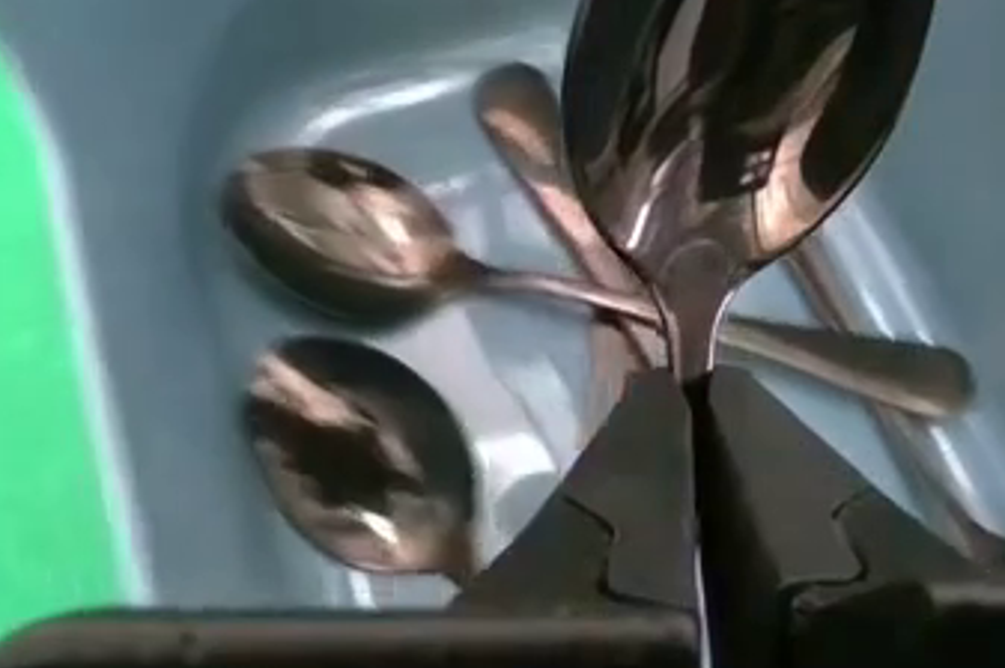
Query: If the dark plain-metal spoon at <359, 439> is to end up where the dark metal spoon at <755, 7> is now, must it go right or left in the camera view?
Result: right
Query: To give the dark plain-metal spoon at <359, 439> more sideways clearance from the dark metal spoon at <755, 7>, which way should the dark plain-metal spoon at <359, 439> be slid in the image, left or right?
Result: left
Query: If the photo were read like a map with north at the top, which of the dark plain-metal spoon at <359, 439> or the dark metal spoon at <755, 7> would be further south?
Result: the dark plain-metal spoon
